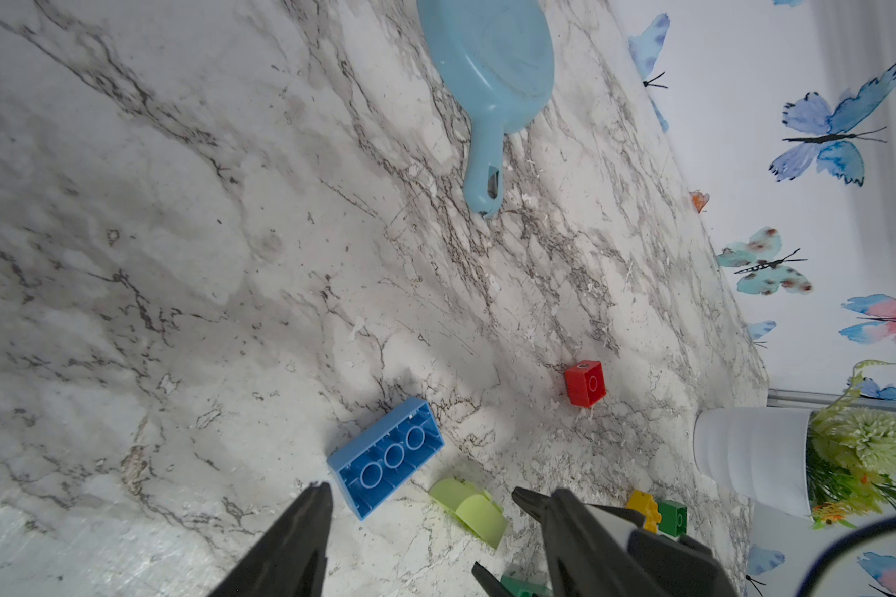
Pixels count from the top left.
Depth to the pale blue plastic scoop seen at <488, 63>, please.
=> 25.1 centimeters
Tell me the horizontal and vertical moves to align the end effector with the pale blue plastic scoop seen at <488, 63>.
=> right by 4.0 centimeters and up by 12.6 centimeters
